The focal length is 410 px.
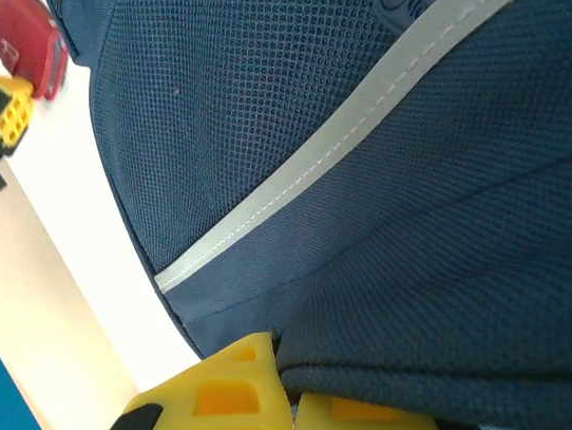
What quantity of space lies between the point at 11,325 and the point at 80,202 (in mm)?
296

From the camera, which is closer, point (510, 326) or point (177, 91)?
point (510, 326)

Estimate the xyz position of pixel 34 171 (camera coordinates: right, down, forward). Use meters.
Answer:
(-0.361, -0.062, 0.589)

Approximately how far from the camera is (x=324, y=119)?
4.35 inches

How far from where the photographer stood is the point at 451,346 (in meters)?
0.06

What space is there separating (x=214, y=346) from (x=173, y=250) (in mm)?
45

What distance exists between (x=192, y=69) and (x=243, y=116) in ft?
0.09

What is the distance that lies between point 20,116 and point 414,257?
0.42 meters

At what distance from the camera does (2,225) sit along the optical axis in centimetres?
68.5

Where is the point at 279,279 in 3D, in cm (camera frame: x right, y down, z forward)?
(-0.2, 2.2, 14.1)

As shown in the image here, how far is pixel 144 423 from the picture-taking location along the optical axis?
0.06m

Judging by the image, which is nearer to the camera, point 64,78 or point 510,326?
point 510,326

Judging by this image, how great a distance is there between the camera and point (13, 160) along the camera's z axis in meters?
0.64

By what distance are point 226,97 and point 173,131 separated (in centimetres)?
3.5

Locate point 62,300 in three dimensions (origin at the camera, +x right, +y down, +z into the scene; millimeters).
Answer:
(-379, 145, 702)

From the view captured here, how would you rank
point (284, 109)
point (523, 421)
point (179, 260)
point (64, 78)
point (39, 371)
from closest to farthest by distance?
point (523, 421), point (284, 109), point (179, 260), point (64, 78), point (39, 371)

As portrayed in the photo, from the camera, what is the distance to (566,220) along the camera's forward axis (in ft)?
0.23

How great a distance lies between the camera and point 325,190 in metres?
0.12

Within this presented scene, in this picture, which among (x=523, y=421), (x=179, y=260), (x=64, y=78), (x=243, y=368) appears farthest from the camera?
(x=64, y=78)

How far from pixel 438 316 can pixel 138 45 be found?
0.14 m

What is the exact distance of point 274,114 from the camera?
117mm

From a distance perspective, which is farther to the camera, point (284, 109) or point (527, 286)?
point (284, 109)

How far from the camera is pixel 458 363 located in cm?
6.0
